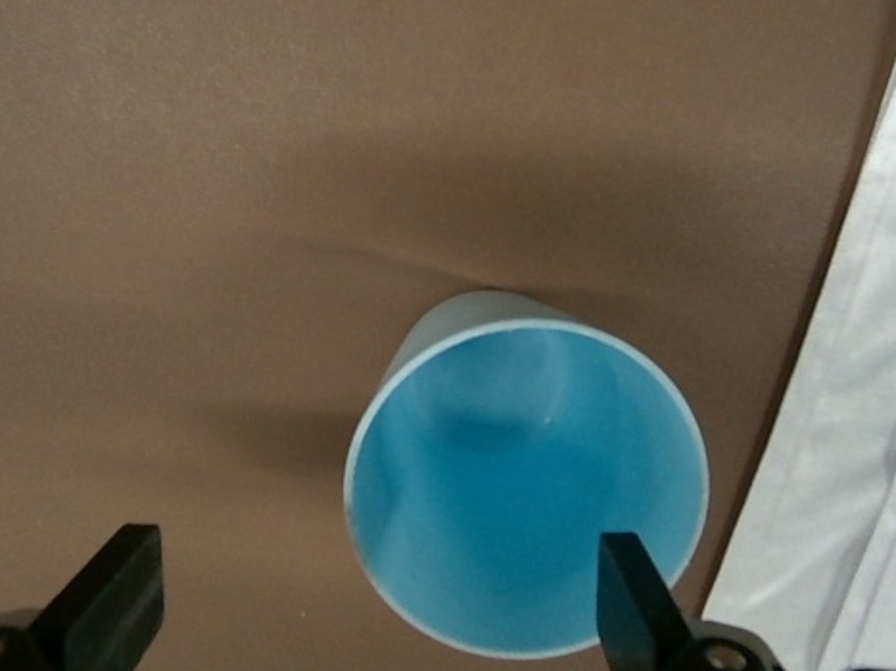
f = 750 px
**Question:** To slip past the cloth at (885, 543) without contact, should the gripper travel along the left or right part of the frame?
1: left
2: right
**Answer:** 1

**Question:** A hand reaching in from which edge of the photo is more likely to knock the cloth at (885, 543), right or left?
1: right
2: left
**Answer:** 1

